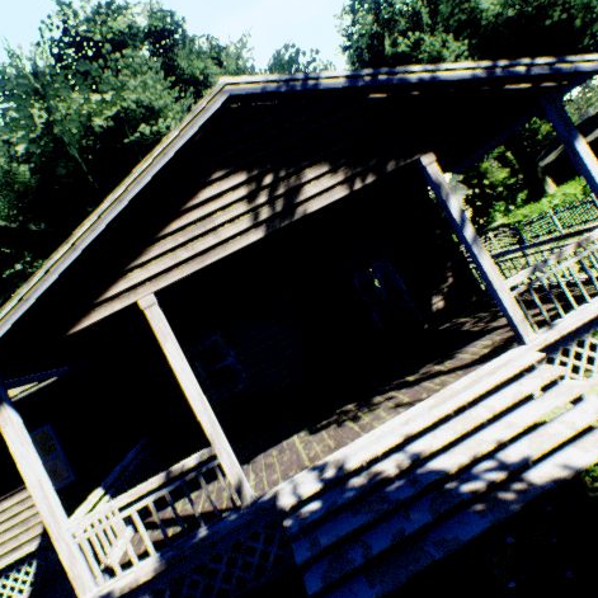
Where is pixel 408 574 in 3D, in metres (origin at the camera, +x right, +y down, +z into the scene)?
(1.17, 2.99, 4.70)

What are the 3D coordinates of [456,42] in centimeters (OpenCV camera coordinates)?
(1208, -2001, 3149)

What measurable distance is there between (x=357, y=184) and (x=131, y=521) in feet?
24.6

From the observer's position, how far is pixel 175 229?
608cm

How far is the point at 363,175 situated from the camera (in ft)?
21.4

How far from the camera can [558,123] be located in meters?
7.12

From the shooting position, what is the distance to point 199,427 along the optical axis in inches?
424

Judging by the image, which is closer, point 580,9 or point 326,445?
point 326,445

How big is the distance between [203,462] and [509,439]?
259 inches

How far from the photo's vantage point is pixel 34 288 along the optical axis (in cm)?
527

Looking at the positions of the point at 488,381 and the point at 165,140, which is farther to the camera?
the point at 488,381

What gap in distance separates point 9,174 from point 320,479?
20468 mm

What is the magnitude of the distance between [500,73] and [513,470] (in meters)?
5.73

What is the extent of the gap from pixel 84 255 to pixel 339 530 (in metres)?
5.17

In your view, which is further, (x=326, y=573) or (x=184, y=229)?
(x=184, y=229)

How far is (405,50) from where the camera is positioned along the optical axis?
3111 cm

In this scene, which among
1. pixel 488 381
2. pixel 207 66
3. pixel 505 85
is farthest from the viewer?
pixel 207 66

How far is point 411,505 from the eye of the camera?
215 inches

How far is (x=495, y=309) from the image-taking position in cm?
995

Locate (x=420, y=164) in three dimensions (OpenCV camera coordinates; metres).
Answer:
(1.97, -2.23, 6.72)

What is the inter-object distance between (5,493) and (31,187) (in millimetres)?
13812

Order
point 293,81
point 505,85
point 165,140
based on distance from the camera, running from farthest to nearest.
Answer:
point 505,85, point 293,81, point 165,140

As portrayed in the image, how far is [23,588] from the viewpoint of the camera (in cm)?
1070
